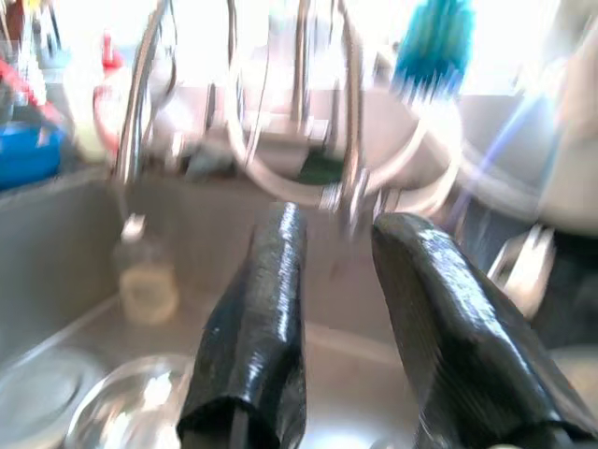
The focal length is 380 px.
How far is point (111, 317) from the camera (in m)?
0.60
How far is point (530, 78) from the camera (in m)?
0.39
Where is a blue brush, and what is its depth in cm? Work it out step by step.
Pixel: (434, 53)
Endpoints: (403, 40), (470, 57)
Span in the image = sqrt((470 - 403)^2 + (57 - 40)^2) = 69 px
Physical span ≈ 5.3 cm
Depth = focal length * physical span / span in the image = 380 * 5.3 / 69 = 29.2 cm
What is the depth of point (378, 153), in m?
0.49
